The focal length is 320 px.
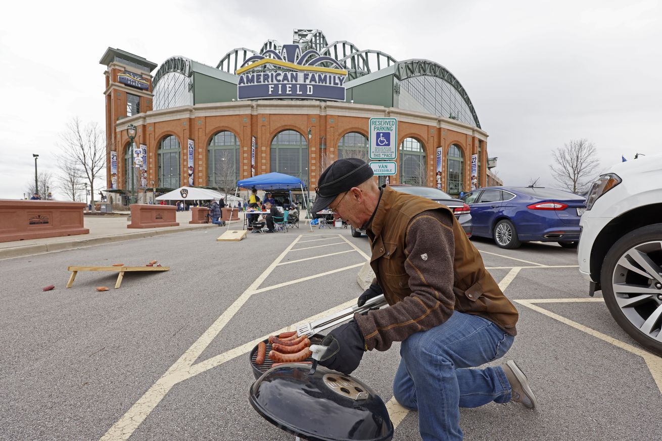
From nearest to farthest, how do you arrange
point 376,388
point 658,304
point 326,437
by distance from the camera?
point 326,437
point 376,388
point 658,304

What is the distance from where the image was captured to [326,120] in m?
48.3

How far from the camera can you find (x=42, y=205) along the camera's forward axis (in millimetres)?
9609

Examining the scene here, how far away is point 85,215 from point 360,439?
3430 cm

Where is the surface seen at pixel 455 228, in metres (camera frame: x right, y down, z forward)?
(0.60, 0.04, 1.52)

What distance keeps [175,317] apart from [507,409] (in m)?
3.09

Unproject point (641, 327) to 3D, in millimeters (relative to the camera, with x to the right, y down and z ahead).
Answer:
(2489, 859, 2547)

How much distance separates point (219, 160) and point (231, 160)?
96.2 inches

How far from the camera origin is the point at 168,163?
53.0m

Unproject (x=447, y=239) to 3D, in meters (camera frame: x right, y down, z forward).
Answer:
(0.52, 0.08, 1.42)

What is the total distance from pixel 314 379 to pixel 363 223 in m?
0.77

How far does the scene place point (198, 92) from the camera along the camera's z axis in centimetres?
5600

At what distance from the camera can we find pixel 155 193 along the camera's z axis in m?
51.8

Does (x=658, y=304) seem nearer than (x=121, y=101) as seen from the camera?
Yes

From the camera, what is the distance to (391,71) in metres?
54.0

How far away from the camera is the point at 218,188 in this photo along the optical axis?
48500 millimetres

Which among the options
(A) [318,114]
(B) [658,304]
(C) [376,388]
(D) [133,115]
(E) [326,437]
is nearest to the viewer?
(E) [326,437]

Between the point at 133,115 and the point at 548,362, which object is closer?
the point at 548,362

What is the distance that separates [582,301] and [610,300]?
1.20 m

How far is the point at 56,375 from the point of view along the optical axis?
2.23 meters

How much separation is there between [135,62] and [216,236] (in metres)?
76.9

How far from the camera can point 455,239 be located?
1.52m

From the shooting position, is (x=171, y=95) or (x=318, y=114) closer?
(x=318, y=114)
